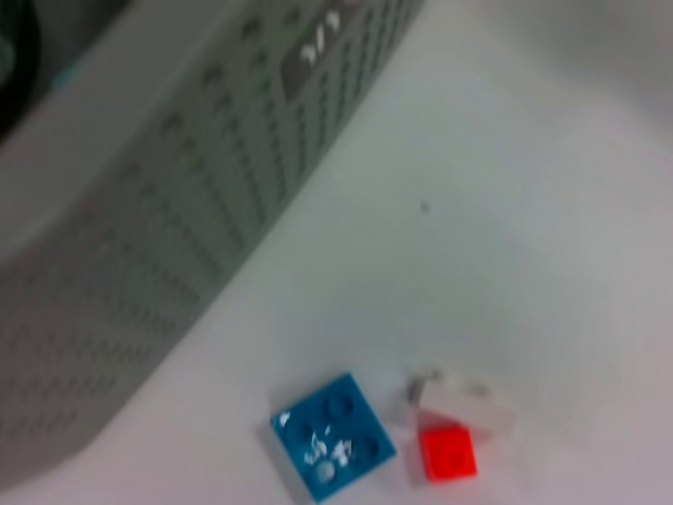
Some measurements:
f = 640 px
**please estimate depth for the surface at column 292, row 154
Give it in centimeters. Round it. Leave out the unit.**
17

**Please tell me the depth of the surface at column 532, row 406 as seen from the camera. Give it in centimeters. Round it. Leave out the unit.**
22

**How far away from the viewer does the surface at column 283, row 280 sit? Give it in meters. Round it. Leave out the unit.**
0.23

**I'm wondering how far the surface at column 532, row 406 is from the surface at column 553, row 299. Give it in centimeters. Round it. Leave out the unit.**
4

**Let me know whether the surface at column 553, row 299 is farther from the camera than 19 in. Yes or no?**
no

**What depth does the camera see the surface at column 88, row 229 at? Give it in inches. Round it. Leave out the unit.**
4

